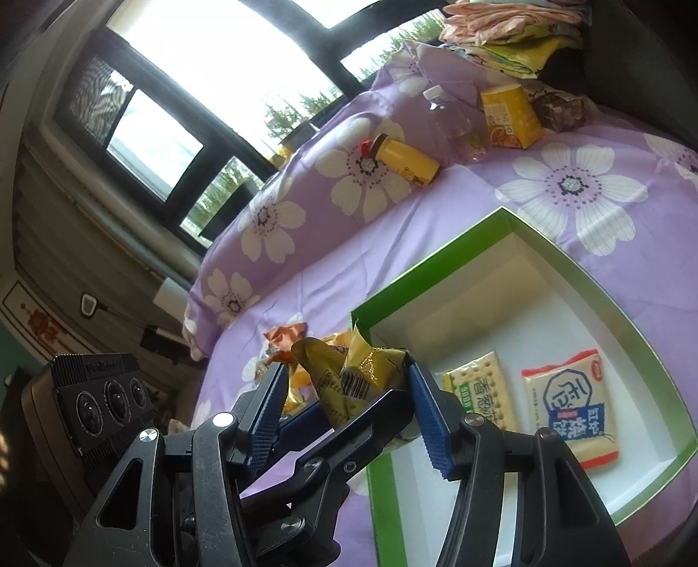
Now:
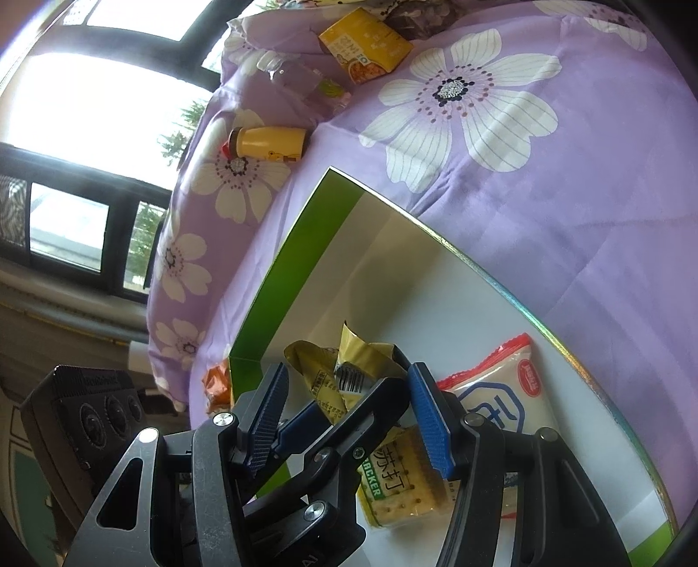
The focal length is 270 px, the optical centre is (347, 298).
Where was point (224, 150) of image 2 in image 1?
[363, 147]
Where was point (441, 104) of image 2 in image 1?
[563, 192]
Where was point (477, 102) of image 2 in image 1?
[588, 202]
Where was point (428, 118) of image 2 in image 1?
[552, 199]
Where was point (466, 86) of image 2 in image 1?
[582, 187]
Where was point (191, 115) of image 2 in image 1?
[307, 101]
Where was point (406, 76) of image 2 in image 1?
[537, 158]
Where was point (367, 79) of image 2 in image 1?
[503, 145]
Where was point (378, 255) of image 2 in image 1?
[501, 280]
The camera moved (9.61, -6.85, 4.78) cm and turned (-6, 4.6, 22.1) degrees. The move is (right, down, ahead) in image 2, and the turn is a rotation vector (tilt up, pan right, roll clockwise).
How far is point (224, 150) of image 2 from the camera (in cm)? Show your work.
Same point in image 1: (363, 147)
Lens distortion: too large to triangulate
Estimated depth ~ 42.2 cm
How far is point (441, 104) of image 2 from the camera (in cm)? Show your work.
Same point in image 1: (563, 192)
Lens distortion: too large to triangulate
Estimated depth ~ 20.1 cm
